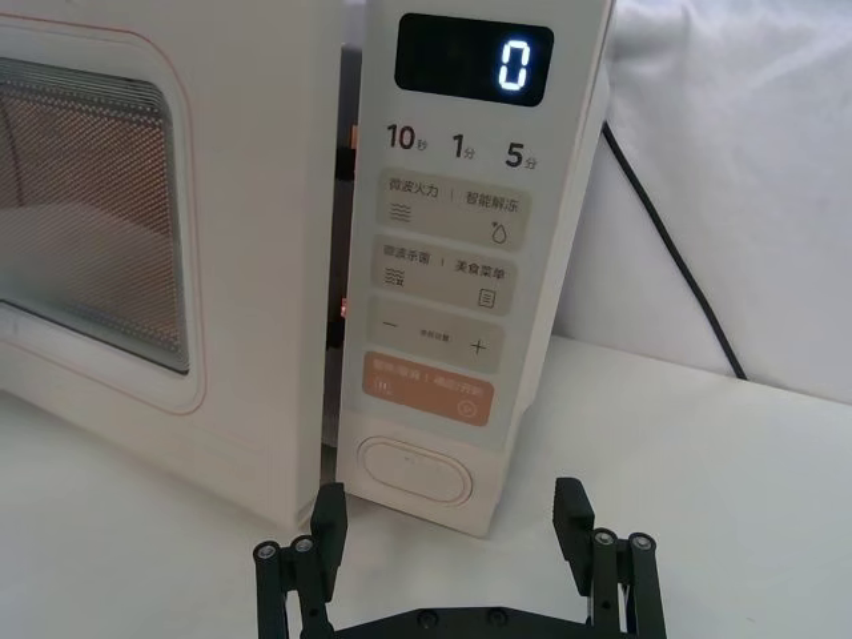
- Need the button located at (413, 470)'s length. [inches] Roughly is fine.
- I make the button located at (413, 470) about 2 inches.
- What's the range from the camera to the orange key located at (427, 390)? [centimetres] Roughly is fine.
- The depth is 23 centimetres.
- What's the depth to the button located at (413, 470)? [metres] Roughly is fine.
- It's about 0.25 metres away.
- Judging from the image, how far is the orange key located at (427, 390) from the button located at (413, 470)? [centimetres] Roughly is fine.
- Estimated: 5 centimetres.
